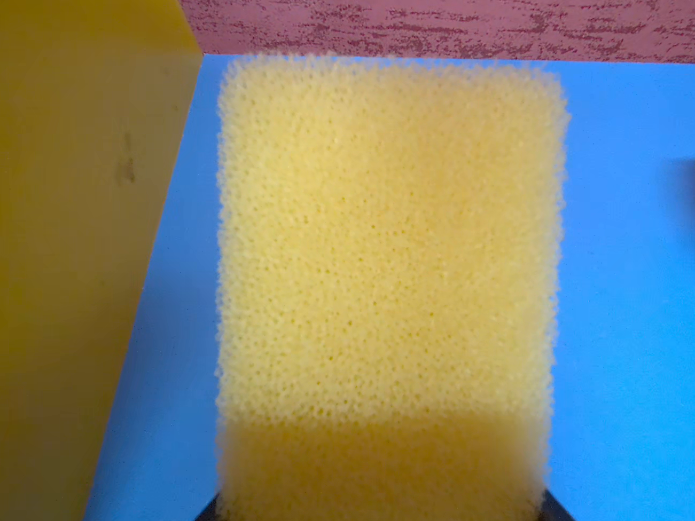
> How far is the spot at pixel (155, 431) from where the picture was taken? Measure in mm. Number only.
115
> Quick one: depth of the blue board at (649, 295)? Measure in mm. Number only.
116
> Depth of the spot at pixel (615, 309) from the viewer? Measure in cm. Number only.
11.6
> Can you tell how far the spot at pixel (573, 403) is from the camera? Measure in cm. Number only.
10.6
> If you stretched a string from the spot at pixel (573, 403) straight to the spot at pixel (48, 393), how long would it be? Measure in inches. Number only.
5.8
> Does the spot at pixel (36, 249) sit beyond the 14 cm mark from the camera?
no
